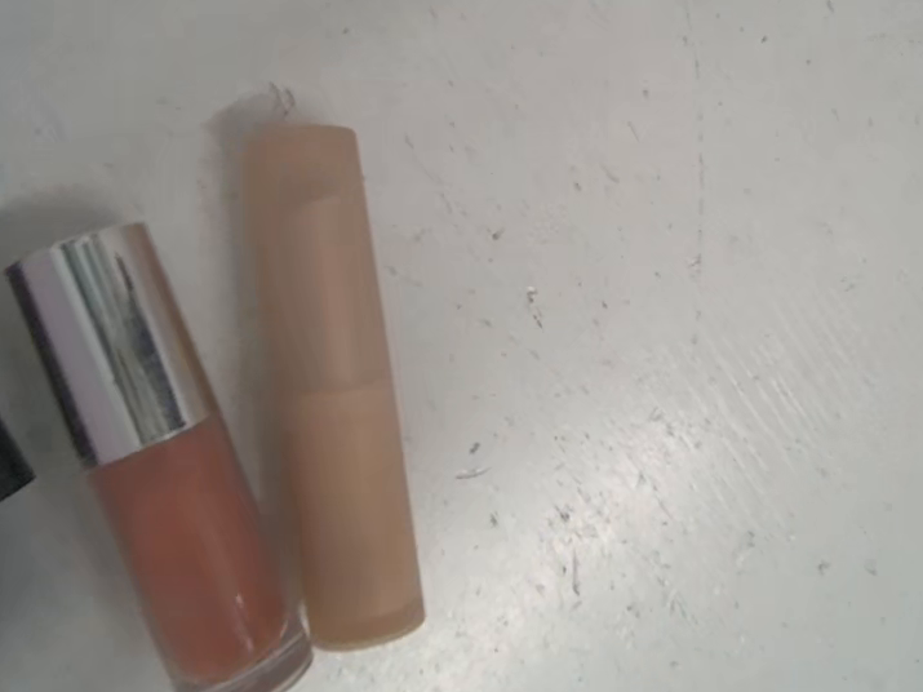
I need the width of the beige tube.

21 mm

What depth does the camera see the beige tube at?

150 mm

